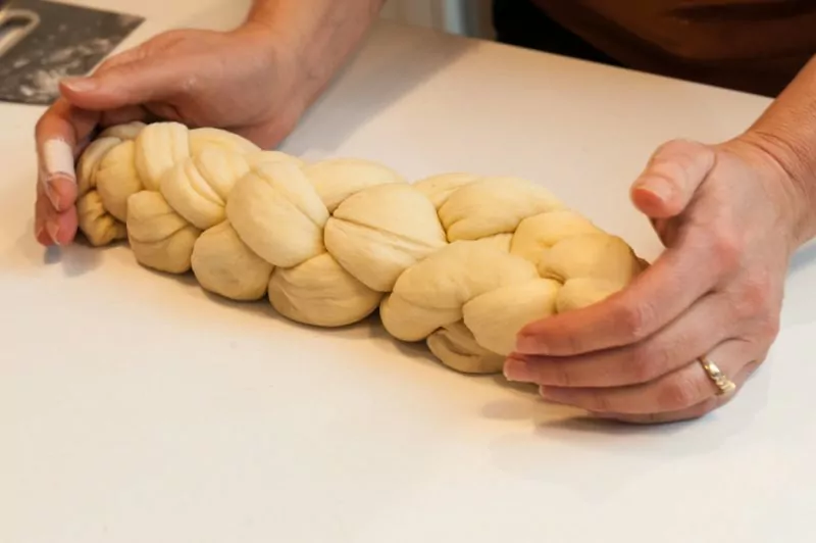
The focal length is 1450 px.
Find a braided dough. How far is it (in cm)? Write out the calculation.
Pixel: (351, 237)
Edges: (78, 180), (624, 286)
Apparent span = √((624 − 78)² + (286 − 180)²) = 556 px
True span ≈ 28.0 cm
Distance = focal length × true span ÷ apparent span = 1450 × 28.0 ÷ 556 = 73.0 cm
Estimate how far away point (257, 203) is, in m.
0.728
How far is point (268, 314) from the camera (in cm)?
76.2
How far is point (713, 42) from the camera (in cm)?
93.6
